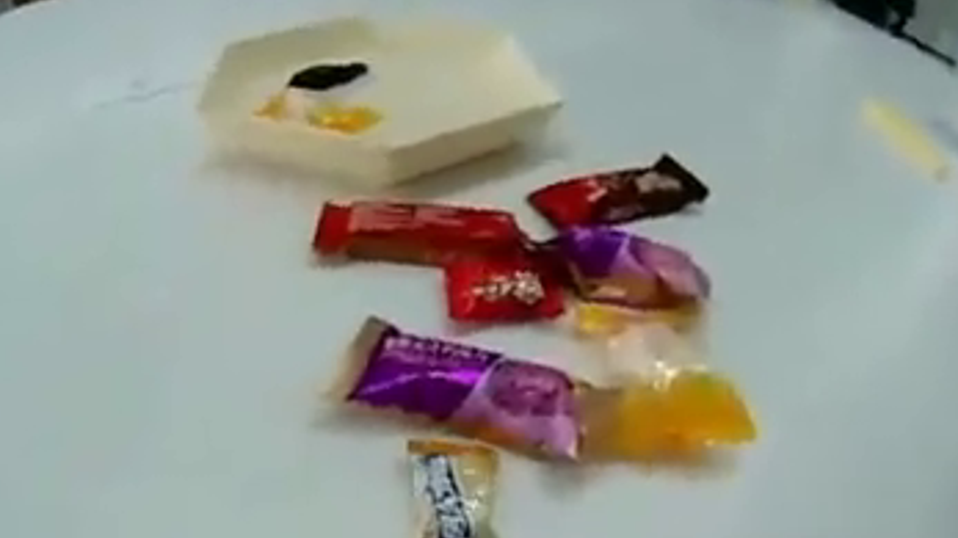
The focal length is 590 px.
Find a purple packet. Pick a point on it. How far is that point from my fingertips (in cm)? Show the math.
Where the fingertips would meet: at (391, 531), depth ~ 12.4 cm
Purple packet: at (462, 387), depth ~ 17.2 cm
Forward = object depth - fingertip depth = 17.2 - 12.4 = 4.8 cm
Right of the fingertips ~ 2.0 cm
Down from the fingertips ~ -2.6 cm
Straight-line distance = sqrt(forward**2 + right**2 + down**2) = sqrt(4.8**2 + 2.0**2 + (-2.6)**2) = 5.8 cm
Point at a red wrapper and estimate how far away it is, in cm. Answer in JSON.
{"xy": [652, 191], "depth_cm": 26.8}
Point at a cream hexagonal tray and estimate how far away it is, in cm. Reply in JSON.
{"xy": [456, 95], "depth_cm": 35.4}
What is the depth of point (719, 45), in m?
0.555
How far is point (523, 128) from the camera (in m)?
0.297
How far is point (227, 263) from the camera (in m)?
0.237
